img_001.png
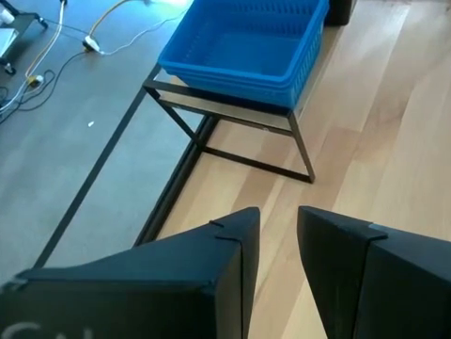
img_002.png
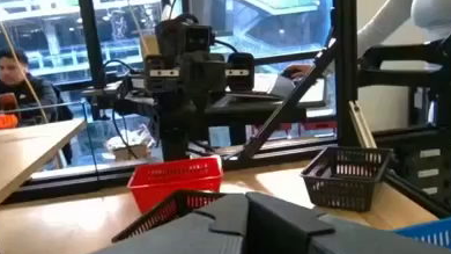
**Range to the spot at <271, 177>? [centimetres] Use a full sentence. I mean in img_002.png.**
Measured from the camera, the spot at <271, 177> is 74.4 cm away.

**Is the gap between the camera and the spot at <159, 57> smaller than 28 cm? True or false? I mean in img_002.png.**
false

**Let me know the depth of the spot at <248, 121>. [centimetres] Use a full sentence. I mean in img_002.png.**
By my estimate, the spot at <248, 121> is 118.8 cm from the camera.

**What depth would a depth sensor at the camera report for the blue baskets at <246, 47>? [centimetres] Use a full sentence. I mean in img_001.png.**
The camera is separated from the blue baskets at <246, 47> by 37.5 cm.

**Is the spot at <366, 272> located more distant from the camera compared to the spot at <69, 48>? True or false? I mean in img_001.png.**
false

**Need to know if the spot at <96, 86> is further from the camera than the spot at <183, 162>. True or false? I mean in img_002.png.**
true

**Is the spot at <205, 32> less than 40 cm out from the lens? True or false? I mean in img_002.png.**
false

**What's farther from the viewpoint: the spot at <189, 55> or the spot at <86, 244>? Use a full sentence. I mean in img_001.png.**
Of the spot at <189, 55> and the spot at <86, 244>, the more remote from the camera is the spot at <86, 244>.

